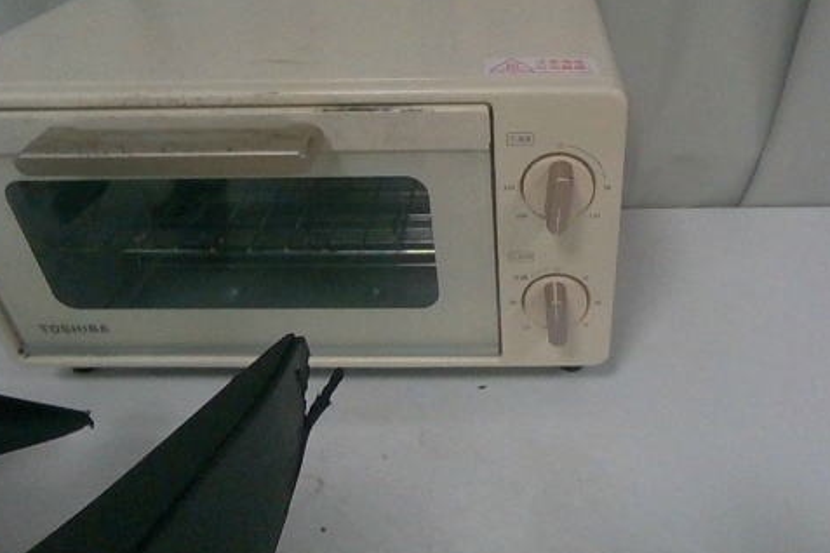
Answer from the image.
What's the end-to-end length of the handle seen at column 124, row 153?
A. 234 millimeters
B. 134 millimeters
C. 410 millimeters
B
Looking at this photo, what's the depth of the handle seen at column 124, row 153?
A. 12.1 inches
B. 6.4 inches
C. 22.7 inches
A
